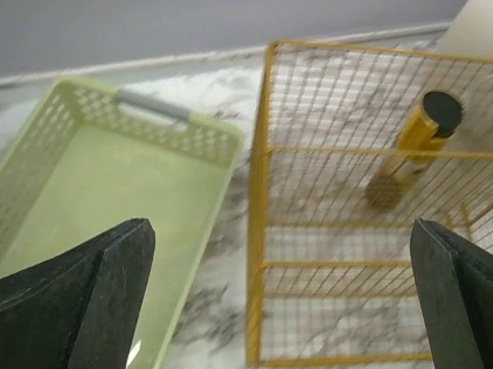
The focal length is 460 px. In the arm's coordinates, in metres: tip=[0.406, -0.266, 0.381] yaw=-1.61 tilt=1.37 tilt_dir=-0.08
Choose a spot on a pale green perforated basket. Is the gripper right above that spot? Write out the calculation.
Pale green perforated basket: at (104, 154)
Spot straight below the gripper: (228, 359)
Offset right in the picture ≈ -0.160 m
Offset up in the picture ≈ 0.219 m
Picture right, in the arm's axes = (cos(yaw), sin(yaw)) = (cos(-1.61), sin(-1.61)) = (-0.039, -0.999)
Picture up, in the arm's axes = (-sin(yaw), cos(yaw)) = (0.999, -0.039)
Move = offset right × picture right + offset up × picture up = -0.160 × (-0.039, -0.999) + 0.219 × (0.999, -0.039) = (0.225, 0.151) m
Goal = tip + move = (0.406, -0.266) + (0.225, 0.151) = (0.631, -0.115) m
Distance to move = √(0.225² + 0.151²) = 0.271 m
Lined up (within 0.02 m)? 0.271 ≥ 0.02, so no
